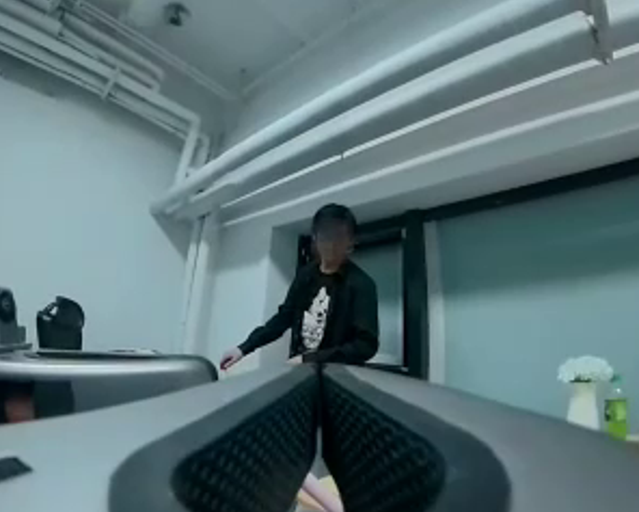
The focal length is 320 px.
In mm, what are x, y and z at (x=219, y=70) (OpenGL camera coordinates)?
(-929, 1657, -2582)

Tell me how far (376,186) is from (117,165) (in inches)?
81.91

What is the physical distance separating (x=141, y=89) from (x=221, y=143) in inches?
35.07

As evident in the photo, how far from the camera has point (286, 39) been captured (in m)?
2.22

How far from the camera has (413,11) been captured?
1560 millimetres

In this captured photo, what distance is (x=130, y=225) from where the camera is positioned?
94.04 inches

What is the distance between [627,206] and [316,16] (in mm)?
2265

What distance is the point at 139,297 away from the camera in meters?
2.38

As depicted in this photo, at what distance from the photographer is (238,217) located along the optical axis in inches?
100.33

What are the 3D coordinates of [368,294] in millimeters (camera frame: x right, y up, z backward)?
(205, -167, -1375)

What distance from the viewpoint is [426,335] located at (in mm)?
1594

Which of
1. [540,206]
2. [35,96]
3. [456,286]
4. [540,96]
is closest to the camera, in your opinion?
[540,96]

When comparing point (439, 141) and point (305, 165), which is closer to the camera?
point (439, 141)

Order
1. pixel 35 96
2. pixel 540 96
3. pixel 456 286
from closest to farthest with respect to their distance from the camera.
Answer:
pixel 540 96
pixel 456 286
pixel 35 96

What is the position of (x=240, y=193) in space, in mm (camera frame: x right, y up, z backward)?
(-524, 407, -2090)

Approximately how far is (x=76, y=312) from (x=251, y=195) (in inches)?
51.87

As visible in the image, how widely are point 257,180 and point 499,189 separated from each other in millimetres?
1343

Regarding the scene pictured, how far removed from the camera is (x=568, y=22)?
0.73 m

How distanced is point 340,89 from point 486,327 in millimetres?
1256

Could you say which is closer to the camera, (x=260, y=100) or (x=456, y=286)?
(x=456, y=286)

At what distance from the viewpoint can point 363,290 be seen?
4.502ft

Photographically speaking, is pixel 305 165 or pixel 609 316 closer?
pixel 609 316

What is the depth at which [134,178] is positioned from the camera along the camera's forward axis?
2.43 meters
